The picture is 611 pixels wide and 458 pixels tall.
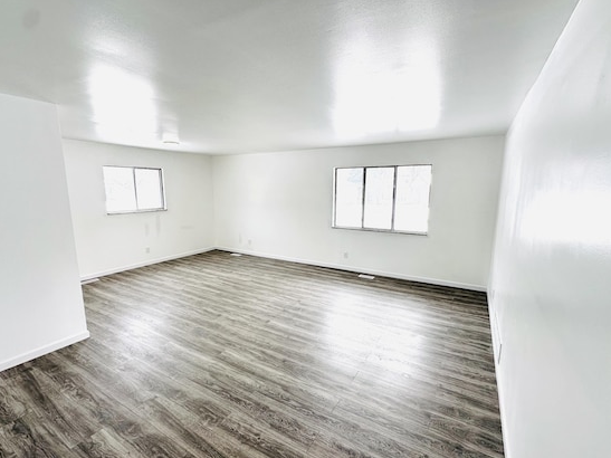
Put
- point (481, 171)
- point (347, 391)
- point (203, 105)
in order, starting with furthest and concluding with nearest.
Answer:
point (481, 171) > point (203, 105) > point (347, 391)

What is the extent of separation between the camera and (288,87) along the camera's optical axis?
2234 mm

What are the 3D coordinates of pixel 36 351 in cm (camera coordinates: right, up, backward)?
(-261, -119, -271)

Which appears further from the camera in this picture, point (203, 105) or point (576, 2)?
point (203, 105)

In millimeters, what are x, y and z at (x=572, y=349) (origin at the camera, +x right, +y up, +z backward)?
(825, -373, -890)

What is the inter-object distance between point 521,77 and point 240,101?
6.95 ft

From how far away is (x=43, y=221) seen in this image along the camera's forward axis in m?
2.72

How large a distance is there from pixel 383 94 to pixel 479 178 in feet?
9.31

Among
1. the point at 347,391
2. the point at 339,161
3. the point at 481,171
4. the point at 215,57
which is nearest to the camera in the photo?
the point at 215,57

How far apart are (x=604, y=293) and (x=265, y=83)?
215 centimetres

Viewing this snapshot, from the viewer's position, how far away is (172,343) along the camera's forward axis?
118 inches

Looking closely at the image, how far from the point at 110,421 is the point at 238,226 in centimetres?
525

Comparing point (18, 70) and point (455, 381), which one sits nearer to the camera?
point (18, 70)

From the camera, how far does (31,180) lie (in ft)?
8.64

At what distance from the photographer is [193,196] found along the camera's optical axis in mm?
6787

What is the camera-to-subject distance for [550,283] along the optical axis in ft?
3.90

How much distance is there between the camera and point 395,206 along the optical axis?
5.11 meters

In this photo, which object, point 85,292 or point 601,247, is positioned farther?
point 85,292

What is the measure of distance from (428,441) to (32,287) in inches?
141

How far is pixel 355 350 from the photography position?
2901 mm

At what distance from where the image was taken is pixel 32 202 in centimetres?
265

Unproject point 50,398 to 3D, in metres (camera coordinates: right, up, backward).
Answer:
(-2.00, -1.33, -2.18)

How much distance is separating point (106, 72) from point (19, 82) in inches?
33.2
